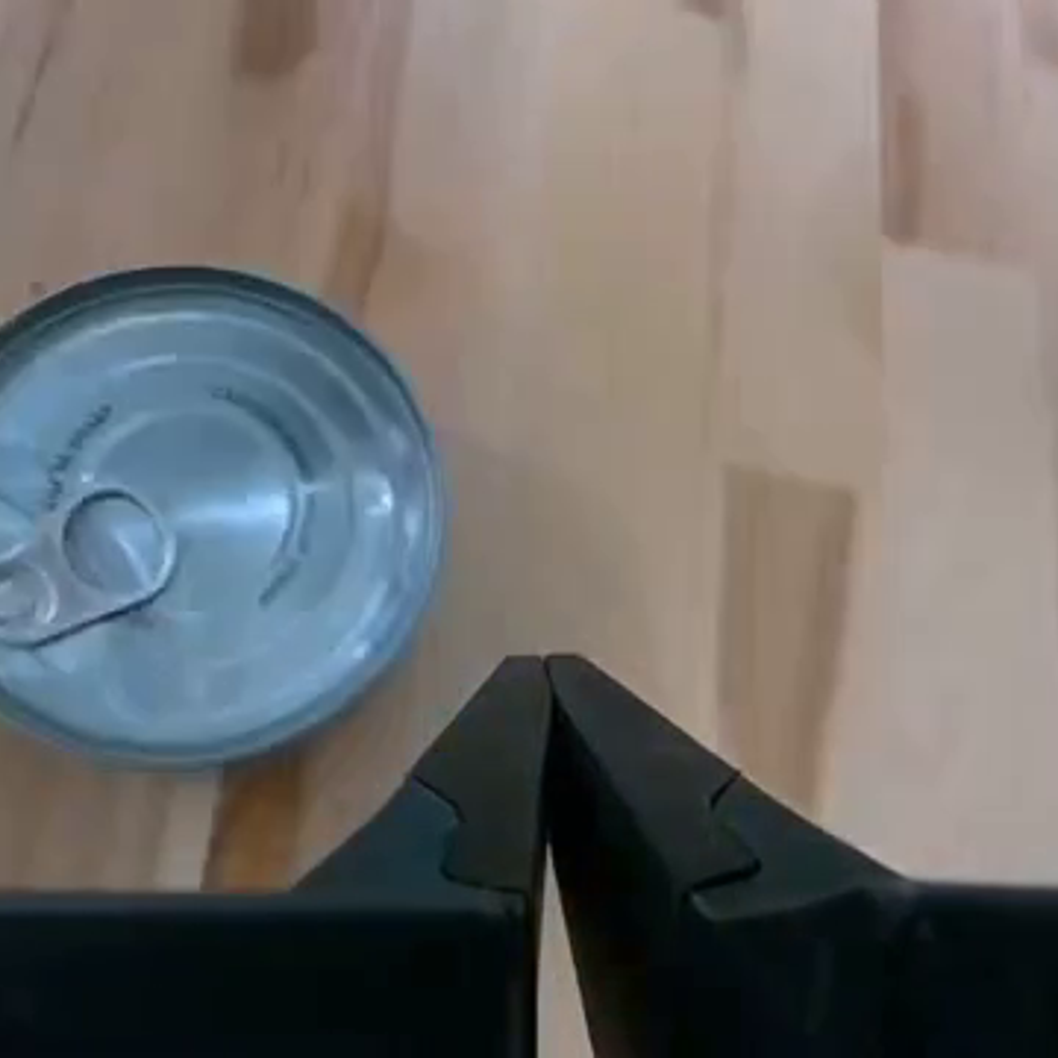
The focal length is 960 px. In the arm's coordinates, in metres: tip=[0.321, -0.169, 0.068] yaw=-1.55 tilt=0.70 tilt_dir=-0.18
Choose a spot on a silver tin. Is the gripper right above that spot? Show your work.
Silver tin: pixel (174, 527)
Spot straight below the gripper: (451, 767)
Error right in the image ~ -0.051 m
Error up in the image ~ 0.035 m
Image right, in the arm's axes = (cos(yaw), sin(yaw)) = (cos(-1.55), sin(-1.55)) = (0.021, -1.000)
Image up, in the arm's axes = (-sin(yaw), cos(yaw)) = (1.000, 0.021)
Move = error right * image right + error up * image up = -0.051 * (0.021, -1.000) + 0.035 * (1.000, 0.021) = (0.034, 0.052) m
Goal = tip + move = (0.321, -0.169) + (0.034, 0.052) = (0.355, -0.117) m
Distance to move = sqrt(0.034**2 + 0.052**2) = 0.062 m
Lined up (within 0.02 m)? 0.062 >= 0.02, so no
